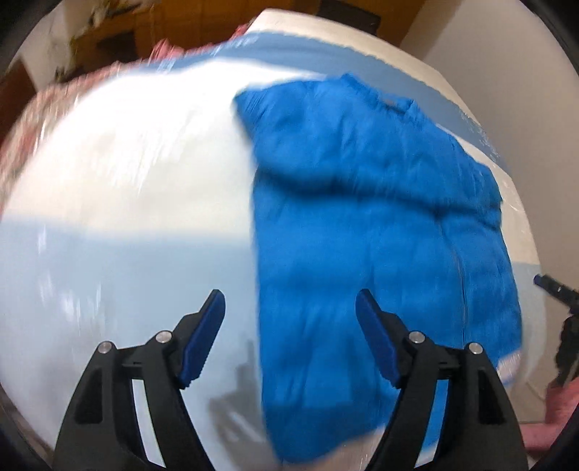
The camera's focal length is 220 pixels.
* **the bed @ 119,203 camera range:** 18.2 cm
* **the blue jacket @ 379,224 ↔ the bed @ 119,203 distance:** 27.2 cm
* **distance from pixel 464,133 to pixel 240,424:** 79.8 cm
* **sensor-to-blue jacket @ 379,224 distance:** 20.8 cm
* **estimated depth of pixel 163,170:** 20.7 cm
* **farther from lens, pixel 464,133 or pixel 126,230:** Pixel 464,133
* **pixel 430,187 minus pixel 240,424 depth:** 10.5 cm
